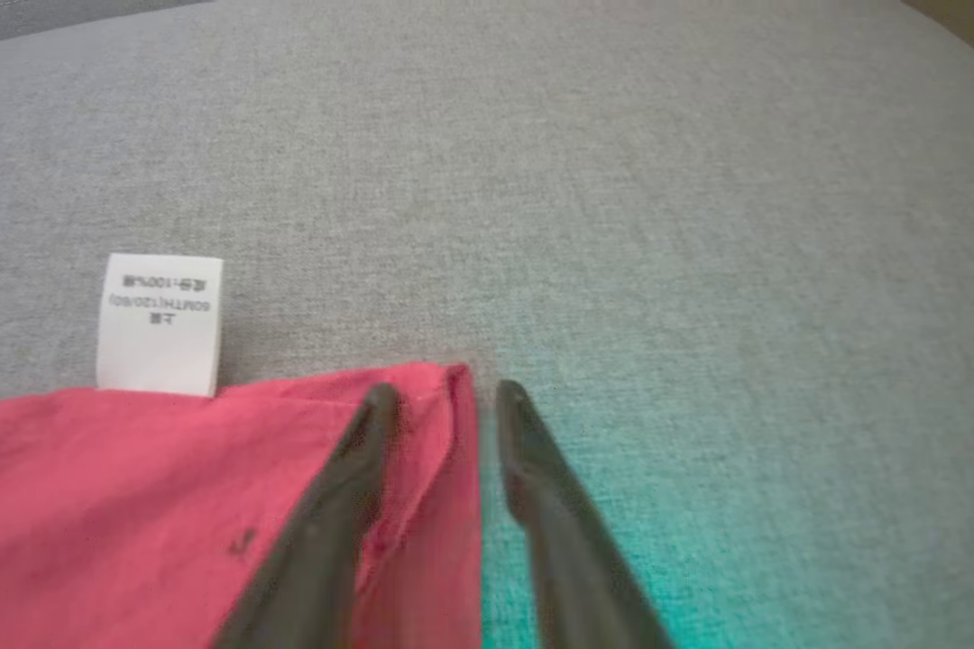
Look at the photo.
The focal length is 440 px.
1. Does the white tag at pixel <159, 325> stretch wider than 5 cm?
No
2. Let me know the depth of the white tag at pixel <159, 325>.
Roughly 10.3 cm from the viewpoint.
